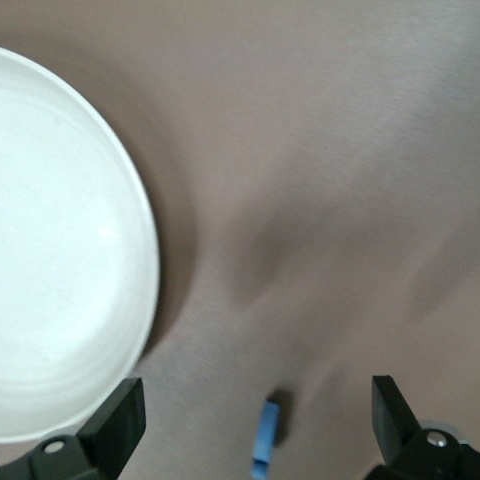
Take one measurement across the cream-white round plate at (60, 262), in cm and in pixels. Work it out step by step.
Real span ≈ 17.2 cm
Opposite edges: (60, 79), (60, 427)
Span in the image = 427 − 79 = 348 px
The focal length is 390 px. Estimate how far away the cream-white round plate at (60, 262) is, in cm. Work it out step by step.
Distance = focal length × real span / span in the image = 390 × 17.2 / 348 = 19.3 cm
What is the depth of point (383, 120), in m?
0.184
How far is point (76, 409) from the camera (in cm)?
20.0
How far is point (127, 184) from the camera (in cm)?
18.9
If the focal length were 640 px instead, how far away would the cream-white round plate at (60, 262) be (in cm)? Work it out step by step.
Distance = focal length × real span / span in the image = 640 × 17.2 / 348 = 31.6 cm
